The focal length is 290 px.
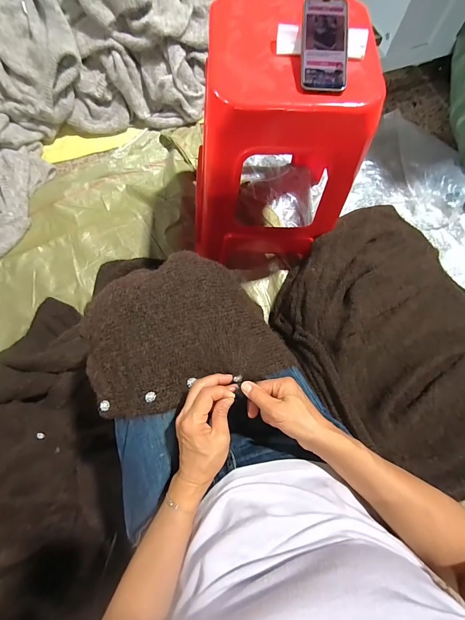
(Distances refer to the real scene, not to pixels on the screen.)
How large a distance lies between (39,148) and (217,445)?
3.978ft

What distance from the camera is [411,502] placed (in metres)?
0.318

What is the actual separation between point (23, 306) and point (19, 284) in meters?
0.076

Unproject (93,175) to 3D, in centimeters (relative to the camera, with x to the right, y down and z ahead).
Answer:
(-48.5, -46.8, 98.8)

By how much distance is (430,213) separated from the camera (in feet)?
3.276

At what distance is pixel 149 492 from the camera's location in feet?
1.298

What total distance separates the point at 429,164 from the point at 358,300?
67.7cm

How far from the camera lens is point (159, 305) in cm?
43.3

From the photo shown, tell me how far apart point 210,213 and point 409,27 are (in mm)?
994

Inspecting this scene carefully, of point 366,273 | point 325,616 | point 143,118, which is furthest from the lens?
point 143,118

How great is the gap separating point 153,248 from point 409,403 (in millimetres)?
847

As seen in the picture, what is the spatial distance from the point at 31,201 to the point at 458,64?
5.307 ft

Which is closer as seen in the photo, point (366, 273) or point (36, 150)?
point (366, 273)

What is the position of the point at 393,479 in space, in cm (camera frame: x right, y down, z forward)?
(18.4, 19.2, 32.8)

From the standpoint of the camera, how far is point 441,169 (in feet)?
3.205

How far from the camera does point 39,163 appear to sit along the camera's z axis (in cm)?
98.3

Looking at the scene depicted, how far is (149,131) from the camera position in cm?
106.0

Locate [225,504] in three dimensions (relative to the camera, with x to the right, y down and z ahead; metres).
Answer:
(-0.008, 0.227, 0.338)

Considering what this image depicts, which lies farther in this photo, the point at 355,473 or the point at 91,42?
the point at 91,42

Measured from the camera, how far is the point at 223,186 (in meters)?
0.612

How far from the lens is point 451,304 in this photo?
84.5 centimetres

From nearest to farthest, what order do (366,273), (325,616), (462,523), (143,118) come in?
(325,616), (462,523), (366,273), (143,118)

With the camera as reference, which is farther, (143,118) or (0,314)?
(143,118)
